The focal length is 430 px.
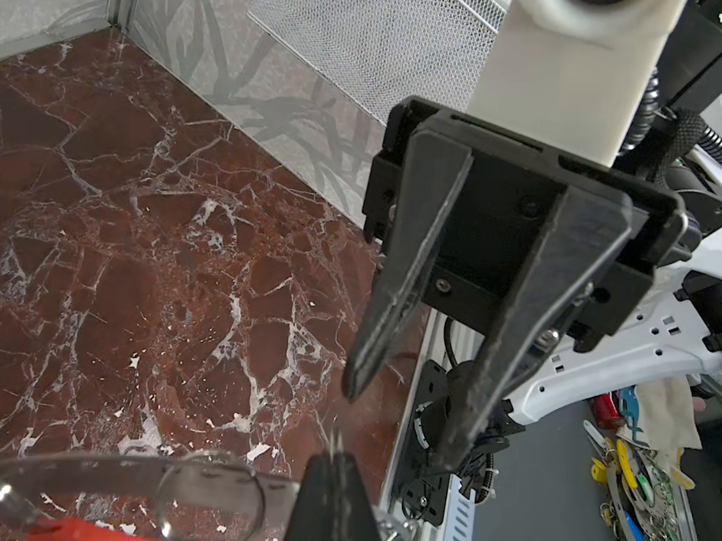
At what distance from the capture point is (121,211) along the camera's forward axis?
52.0 cm

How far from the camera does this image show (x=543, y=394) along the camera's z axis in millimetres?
474

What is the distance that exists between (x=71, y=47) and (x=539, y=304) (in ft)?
2.52

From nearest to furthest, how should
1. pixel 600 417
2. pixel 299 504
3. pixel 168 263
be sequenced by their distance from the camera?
1. pixel 299 504
2. pixel 168 263
3. pixel 600 417

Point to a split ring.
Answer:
[209,502]

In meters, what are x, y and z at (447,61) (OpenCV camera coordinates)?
(0.122, -0.283, 0.609)

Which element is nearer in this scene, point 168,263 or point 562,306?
point 562,306

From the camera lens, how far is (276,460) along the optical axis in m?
0.48

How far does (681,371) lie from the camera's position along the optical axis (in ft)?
1.35

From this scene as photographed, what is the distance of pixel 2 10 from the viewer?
1.762ft

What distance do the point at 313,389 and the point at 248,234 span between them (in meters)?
0.22

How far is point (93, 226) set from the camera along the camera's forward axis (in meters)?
0.49

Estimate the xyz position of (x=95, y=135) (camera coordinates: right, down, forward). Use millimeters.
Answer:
(-366, -174, 555)

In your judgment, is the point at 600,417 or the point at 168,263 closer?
the point at 168,263

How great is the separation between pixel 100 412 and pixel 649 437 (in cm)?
86.7

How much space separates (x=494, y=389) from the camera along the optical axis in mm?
106

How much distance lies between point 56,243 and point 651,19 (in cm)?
54.1

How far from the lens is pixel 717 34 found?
0.552ft
